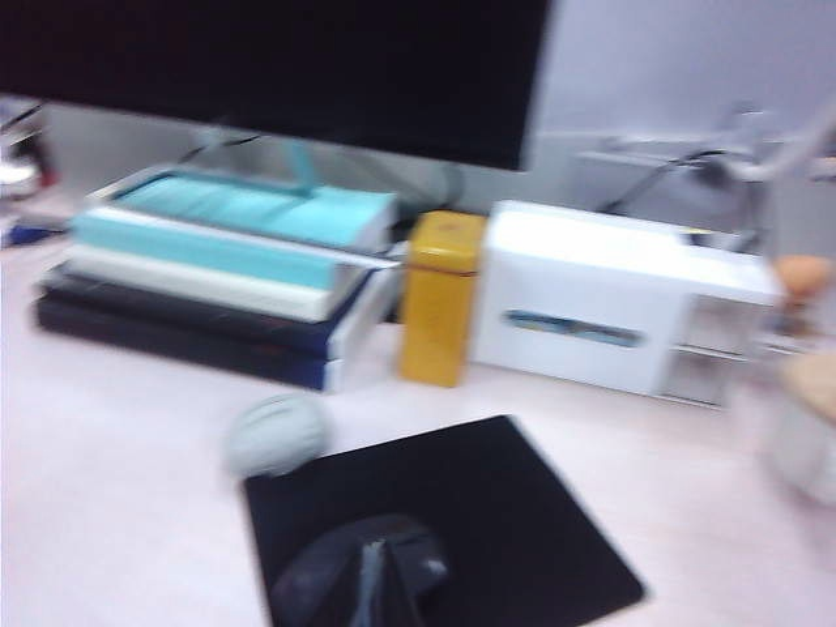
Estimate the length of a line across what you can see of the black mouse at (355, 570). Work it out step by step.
Actual size ~ 9.4 cm
Edges: (285, 570), (447, 570)
Size in pixels = 447 - 285 = 162 px
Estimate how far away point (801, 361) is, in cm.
46.8
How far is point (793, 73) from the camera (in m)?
0.669
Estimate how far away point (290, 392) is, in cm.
51.0
